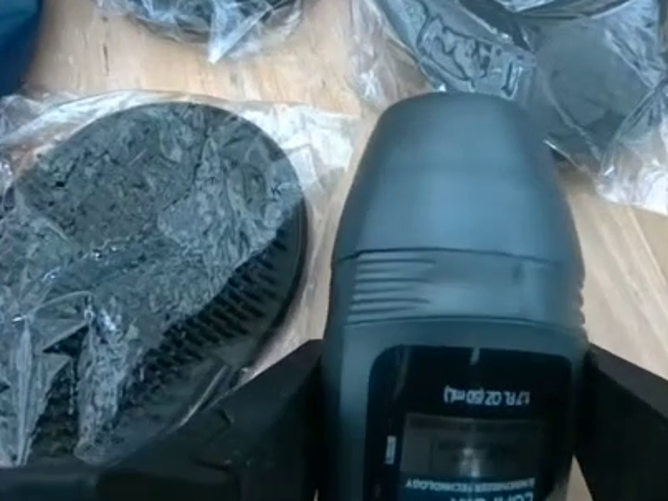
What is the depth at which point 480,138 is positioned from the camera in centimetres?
9.3

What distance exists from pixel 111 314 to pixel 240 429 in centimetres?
5.8

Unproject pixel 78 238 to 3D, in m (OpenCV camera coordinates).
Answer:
(-0.055, -0.002, 0.122)

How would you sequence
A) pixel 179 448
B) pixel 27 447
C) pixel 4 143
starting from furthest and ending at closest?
pixel 4 143 → pixel 27 447 → pixel 179 448

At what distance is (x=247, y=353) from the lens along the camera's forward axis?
0.384ft

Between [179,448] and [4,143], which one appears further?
[4,143]

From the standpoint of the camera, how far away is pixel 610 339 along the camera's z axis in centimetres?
11.1

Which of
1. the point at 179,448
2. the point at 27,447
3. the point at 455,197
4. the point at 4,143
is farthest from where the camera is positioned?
the point at 4,143

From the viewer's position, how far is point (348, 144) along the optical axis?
134mm

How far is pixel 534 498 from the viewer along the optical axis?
0.08 metres

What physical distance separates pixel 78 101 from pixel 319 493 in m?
0.12

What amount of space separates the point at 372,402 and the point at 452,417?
12mm

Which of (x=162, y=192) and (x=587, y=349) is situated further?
(x=162, y=192)

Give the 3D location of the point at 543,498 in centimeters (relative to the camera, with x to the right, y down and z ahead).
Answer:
(3.3, 3.9, 7.9)

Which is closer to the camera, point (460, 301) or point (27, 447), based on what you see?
point (460, 301)

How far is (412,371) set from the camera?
0.08 metres

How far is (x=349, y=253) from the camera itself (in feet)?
0.30

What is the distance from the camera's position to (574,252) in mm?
89

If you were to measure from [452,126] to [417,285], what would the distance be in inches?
1.22

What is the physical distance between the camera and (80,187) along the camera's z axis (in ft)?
0.42

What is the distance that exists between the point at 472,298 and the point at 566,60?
0.07 meters

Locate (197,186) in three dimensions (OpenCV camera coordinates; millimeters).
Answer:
(-31, -15, 127)
